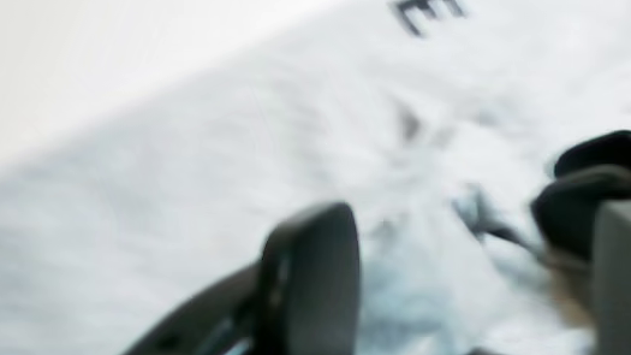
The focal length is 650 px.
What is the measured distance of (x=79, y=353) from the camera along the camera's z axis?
185 millimetres

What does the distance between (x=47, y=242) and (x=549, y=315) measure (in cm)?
15.6

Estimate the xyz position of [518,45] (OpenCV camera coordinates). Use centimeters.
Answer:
(8.7, -5.8, 28.0)

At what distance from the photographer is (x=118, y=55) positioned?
22.6 cm

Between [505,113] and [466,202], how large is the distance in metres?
0.052

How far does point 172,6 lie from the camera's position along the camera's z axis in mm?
238

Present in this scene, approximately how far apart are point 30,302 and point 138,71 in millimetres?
76

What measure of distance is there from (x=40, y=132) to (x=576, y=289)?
0.178 m

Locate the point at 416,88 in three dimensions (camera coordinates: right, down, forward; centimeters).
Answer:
(3.9, -3.4, 25.5)

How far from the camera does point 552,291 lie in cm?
22.7

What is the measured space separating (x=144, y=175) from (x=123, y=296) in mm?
38

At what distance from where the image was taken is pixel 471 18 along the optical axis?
0.908 feet

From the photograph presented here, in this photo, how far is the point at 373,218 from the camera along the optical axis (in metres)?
0.222

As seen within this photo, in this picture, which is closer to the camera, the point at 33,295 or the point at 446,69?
the point at 33,295

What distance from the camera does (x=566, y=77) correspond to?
0.922 feet

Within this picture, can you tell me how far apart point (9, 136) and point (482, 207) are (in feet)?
0.467

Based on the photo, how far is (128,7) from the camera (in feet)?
0.766

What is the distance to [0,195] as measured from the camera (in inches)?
7.86

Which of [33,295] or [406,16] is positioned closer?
[33,295]

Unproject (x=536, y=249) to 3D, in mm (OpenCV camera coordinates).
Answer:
(81, 26, 231)
